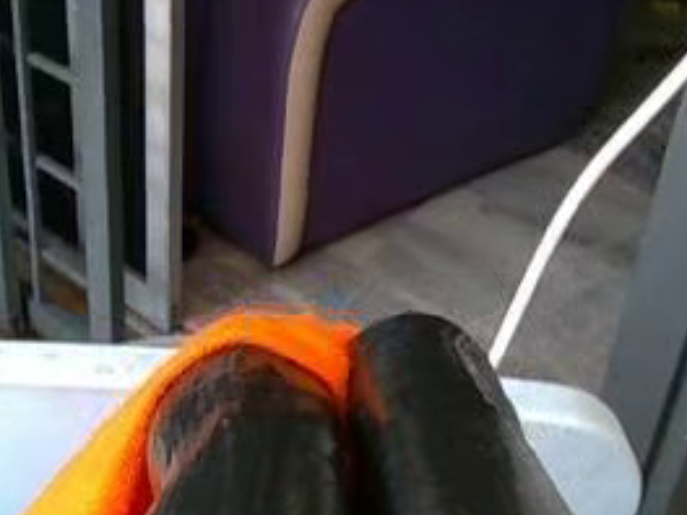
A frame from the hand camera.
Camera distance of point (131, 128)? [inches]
51.7 inches
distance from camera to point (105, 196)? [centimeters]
122.8 centimeters
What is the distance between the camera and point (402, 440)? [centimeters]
7.5 centimeters
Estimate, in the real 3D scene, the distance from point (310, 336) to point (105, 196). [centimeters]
116.8 centimeters
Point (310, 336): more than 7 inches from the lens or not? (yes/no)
No
